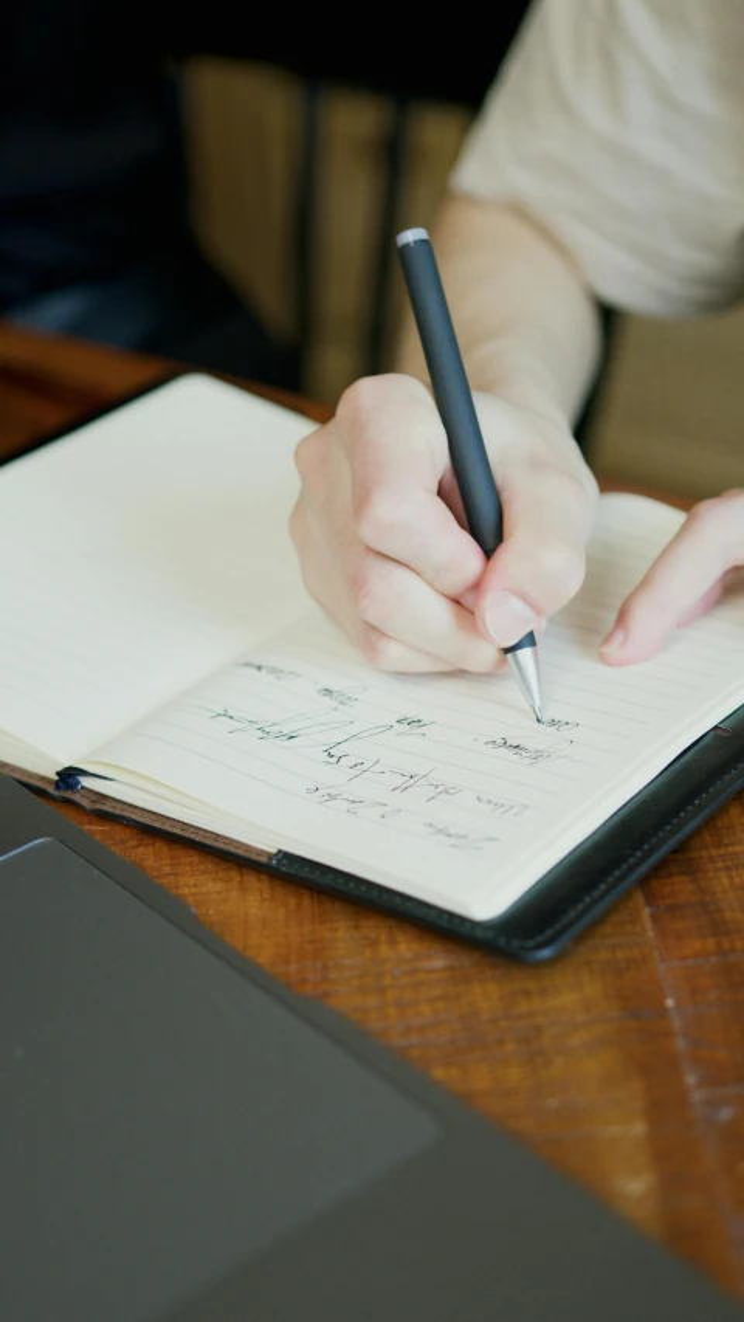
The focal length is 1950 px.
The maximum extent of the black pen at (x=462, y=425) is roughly 13.0 centimeters.
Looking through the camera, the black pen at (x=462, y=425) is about 50.0 centimeters away.
